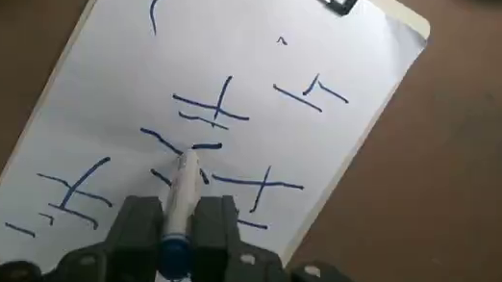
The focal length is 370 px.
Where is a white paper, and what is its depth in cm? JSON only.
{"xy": [232, 23], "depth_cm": 25.7}
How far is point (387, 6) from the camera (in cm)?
26.3
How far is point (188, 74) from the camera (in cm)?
26.1
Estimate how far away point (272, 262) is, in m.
0.107
